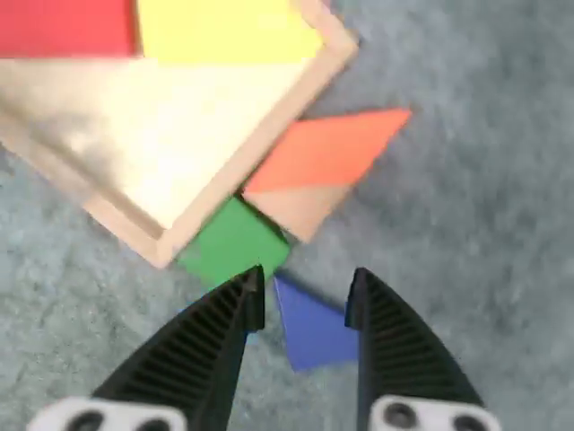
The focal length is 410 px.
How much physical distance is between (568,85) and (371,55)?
8.7 centimetres

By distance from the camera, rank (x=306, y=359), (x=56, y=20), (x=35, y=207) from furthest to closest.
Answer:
(x=306, y=359), (x=35, y=207), (x=56, y=20)

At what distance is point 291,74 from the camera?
0.518 ft

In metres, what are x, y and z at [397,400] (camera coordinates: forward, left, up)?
(0.074, -0.021, -0.034)

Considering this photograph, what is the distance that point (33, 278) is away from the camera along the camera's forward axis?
0.17 meters

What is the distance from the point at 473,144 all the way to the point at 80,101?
0.16 metres

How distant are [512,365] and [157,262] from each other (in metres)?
0.18

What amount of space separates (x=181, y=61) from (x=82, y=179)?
0.06 meters

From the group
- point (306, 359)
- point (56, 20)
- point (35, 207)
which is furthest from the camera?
point (306, 359)

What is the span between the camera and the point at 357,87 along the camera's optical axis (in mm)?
168

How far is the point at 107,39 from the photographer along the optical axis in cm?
14.7

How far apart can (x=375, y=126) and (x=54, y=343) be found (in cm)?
16.8

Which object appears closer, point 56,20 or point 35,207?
point 56,20

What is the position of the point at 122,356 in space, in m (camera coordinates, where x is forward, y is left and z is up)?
(0.187, 0.073, -0.067)

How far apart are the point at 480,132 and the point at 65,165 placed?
0.557 feet

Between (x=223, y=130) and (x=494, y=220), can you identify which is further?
(x=494, y=220)

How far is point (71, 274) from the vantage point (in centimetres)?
17.6

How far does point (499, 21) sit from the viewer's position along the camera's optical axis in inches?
6.59

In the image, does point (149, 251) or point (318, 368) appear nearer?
point (149, 251)

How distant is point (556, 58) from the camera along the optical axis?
17.2cm

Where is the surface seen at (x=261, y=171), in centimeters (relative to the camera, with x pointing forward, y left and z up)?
(16.5, 0.8, 1.6)

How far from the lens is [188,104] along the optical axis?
0.16 m

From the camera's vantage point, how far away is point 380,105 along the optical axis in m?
0.17
